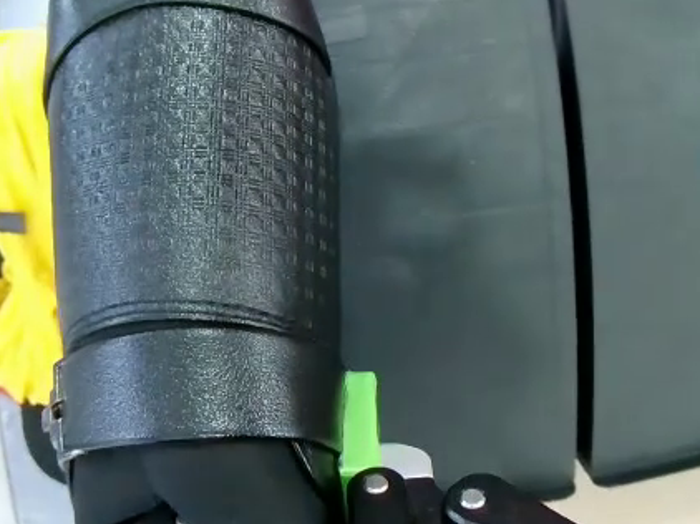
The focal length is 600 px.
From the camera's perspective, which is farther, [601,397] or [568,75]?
[601,397]

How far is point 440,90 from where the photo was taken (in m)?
0.236

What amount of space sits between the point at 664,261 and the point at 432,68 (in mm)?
134

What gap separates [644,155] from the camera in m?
0.236

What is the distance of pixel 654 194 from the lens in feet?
0.789

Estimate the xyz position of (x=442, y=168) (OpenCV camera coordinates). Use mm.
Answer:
(38, -38, 244)

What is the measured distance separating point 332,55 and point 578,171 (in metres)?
0.115

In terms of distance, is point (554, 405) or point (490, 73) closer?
point (490, 73)

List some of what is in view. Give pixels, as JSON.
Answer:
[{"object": "shoe", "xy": [188, 171]}]

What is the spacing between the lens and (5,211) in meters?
0.603

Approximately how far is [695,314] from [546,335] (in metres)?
0.076

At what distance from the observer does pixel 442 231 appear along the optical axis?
0.250 metres

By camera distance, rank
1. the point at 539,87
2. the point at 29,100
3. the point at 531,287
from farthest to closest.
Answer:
the point at 29,100 → the point at 531,287 → the point at 539,87

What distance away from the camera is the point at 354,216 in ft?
0.827

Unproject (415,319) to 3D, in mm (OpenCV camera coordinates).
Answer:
(29, 25, 261)

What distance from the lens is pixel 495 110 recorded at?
236 mm

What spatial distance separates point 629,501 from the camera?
1.074ft

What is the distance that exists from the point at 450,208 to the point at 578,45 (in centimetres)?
8.8
